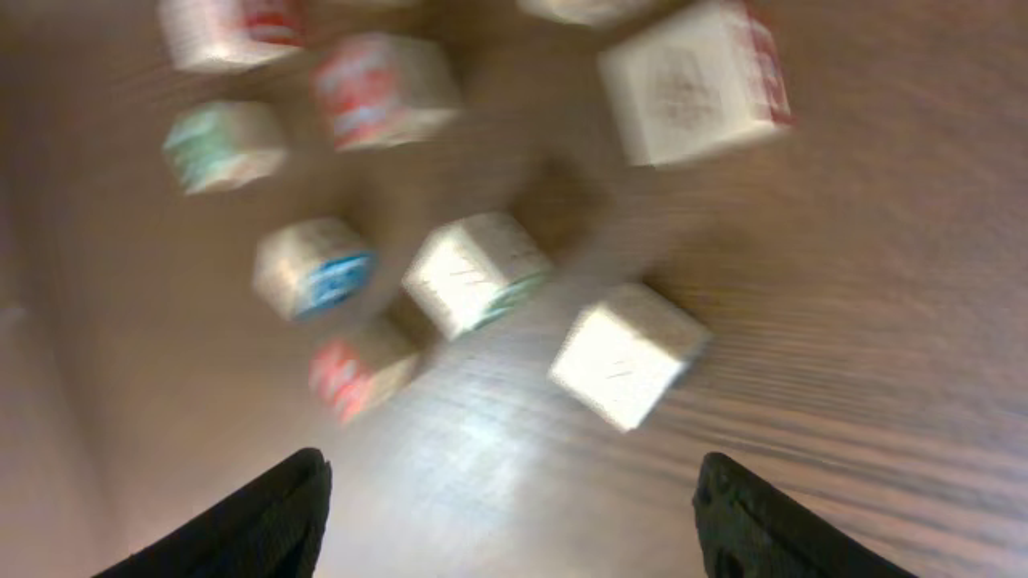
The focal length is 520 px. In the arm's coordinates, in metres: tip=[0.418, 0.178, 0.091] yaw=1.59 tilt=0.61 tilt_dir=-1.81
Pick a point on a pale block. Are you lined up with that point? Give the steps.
Pale block: at (633, 344)
Spot straight below the gripper: (645, 353)
Offset right in the image ≈ -0.004 m
Offset up in the image ≈ 0.002 m
Image right, in the arm's axes = (cos(yaw), sin(yaw)) = (cos(1.59), sin(1.59)) = (-0.019, 1.000)
Image up, in the arm's axes = (-sin(yaw), cos(yaw)) = (-1.000, -0.019)
Move = offset right * image right + offset up * image up = -0.004 * (-0.019, 1.000) + 0.002 * (-1.000, -0.019) = (-0.002, -0.004) m
Goal = tip + move = (0.418, 0.178) + (-0.002, -0.004) = (0.416, 0.174) m
Distance to move = sqrt((-0.002)^2 + (-0.004)^2) = 0.004 m
Lined up (within 0.02 m)? 0.004 < 0.02, so yes
